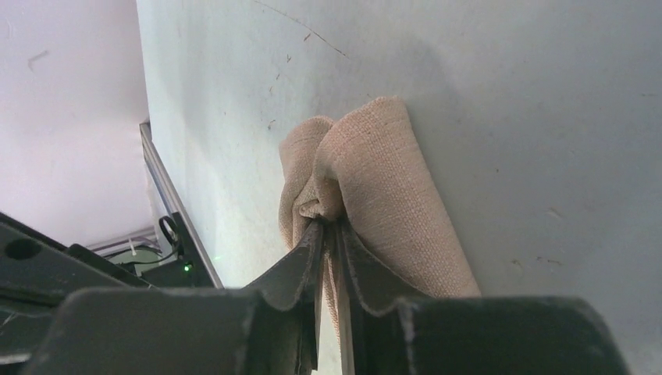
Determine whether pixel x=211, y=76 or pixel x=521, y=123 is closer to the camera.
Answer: pixel x=521, y=123
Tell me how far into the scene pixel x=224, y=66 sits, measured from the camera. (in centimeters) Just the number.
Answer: 23.6
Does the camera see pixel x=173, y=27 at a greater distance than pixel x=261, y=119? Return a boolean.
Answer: true
